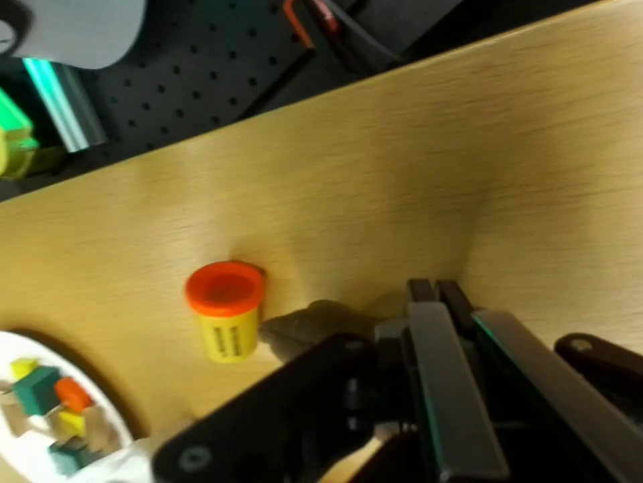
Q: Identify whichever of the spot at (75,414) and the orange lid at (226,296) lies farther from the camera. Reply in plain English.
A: The spot at (75,414) is deeper.
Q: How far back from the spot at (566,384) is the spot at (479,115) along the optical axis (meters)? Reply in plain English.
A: Close to 0.140 metres.
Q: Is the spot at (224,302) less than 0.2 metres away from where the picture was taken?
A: nope
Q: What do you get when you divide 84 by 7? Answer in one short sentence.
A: Dividing 84 by 7 gives 12.
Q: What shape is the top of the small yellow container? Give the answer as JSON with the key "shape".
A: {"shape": "round"}
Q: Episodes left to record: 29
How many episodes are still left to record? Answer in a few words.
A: 29 episodes
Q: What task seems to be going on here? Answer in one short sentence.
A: A gripper seems to be working with small objects on a tabletop.
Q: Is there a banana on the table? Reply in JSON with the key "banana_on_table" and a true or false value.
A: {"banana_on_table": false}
